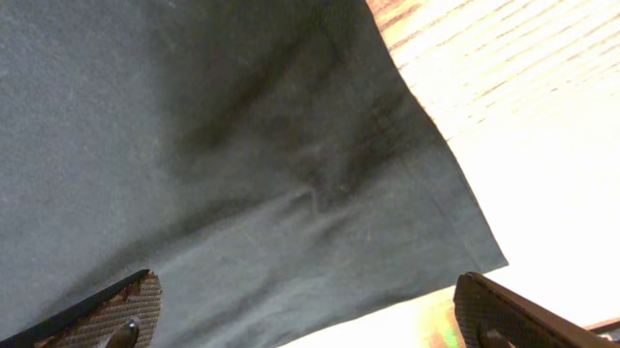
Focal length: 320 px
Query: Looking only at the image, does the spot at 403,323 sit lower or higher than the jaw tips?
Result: In the image, the spot at 403,323 appears lower than the jaw tips.
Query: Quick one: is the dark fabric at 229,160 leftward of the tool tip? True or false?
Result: true
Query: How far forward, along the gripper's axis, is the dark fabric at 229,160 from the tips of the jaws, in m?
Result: 0.072 m ahead.
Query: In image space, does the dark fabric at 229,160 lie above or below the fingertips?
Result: In the image, the dark fabric at 229,160 is above the fingertips.
